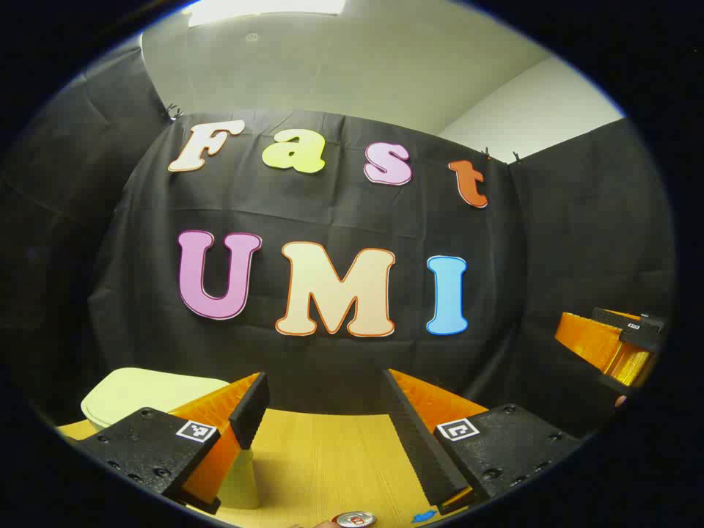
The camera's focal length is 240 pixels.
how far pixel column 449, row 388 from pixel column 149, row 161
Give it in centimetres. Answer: 149 cm
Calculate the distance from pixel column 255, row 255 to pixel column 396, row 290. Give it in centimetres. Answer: 43 cm
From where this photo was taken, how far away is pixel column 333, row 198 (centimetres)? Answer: 72 cm
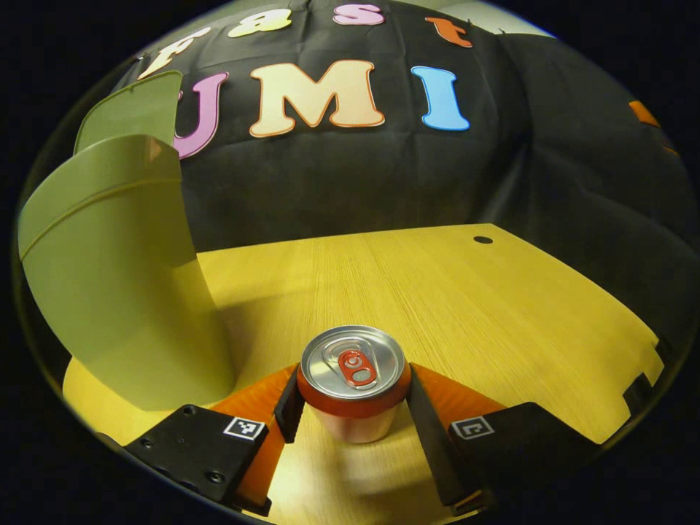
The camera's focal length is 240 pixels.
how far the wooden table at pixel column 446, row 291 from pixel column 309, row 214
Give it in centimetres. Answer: 43 cm
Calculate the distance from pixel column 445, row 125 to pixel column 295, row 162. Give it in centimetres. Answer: 43 cm
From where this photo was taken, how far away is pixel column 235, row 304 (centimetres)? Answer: 37 cm
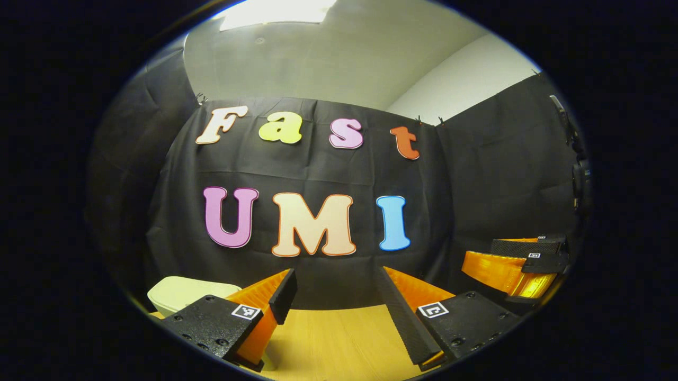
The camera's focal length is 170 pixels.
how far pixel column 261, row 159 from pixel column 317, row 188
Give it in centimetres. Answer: 30 cm
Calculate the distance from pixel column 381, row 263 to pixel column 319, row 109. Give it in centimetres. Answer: 97 cm
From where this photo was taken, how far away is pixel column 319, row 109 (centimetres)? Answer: 86 cm
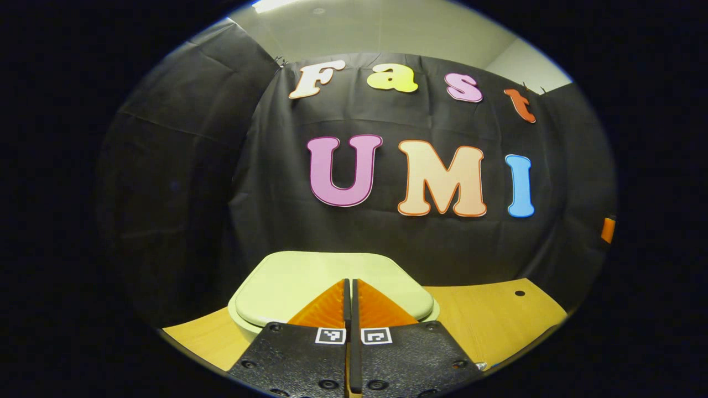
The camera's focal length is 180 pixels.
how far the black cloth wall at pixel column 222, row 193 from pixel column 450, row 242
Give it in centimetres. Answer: 95 cm
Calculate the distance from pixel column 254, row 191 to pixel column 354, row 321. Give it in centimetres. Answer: 79 cm
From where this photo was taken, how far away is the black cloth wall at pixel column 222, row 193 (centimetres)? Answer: 62 cm
